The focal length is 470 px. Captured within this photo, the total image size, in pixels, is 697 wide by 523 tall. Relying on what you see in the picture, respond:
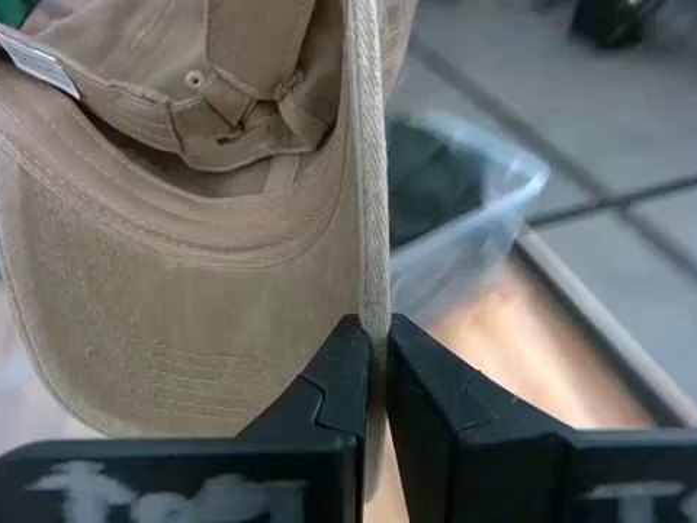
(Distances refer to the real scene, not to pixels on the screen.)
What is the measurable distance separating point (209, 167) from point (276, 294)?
67mm

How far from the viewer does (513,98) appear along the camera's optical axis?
9.352 feet

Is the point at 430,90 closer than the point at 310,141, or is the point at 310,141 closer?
the point at 310,141

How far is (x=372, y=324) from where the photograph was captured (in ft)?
0.323

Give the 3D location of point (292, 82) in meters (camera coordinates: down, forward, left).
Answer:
(-0.073, 0.191, 0.023)

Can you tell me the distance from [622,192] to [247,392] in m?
2.318

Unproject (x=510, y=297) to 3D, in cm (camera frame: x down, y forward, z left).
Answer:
(4.2, 56.1, -19.0)

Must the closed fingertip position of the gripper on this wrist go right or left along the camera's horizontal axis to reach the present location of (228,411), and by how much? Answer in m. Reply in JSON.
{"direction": "left", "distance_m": 0.052}

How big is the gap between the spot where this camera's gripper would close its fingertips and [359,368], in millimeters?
31

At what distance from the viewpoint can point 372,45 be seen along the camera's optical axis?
0.320ft

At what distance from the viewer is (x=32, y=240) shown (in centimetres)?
17.1

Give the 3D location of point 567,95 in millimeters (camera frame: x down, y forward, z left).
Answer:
(-989, 2825, -1300)

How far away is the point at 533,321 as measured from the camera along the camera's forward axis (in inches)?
20.93

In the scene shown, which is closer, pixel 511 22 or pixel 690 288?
pixel 690 288

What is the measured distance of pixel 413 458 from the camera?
0.080 m

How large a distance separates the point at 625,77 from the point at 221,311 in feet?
11.310

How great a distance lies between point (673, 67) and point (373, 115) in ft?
12.175

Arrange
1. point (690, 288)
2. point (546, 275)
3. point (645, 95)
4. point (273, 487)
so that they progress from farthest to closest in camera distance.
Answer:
point (645, 95), point (690, 288), point (546, 275), point (273, 487)

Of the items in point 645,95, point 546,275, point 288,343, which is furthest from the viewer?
point 645,95

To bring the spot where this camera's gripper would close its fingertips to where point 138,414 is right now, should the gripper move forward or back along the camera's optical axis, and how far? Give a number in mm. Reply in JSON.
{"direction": "forward", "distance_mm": 66}

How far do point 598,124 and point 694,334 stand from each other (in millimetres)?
1416

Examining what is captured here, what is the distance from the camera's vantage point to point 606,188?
6.997 ft

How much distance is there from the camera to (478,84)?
301.1cm

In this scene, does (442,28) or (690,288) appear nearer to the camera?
(690,288)

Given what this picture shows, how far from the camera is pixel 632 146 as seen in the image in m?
2.361

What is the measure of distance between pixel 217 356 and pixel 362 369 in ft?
0.362

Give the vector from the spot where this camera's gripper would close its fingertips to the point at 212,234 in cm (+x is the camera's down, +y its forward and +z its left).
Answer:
(-2.9, 6.9, 5.9)
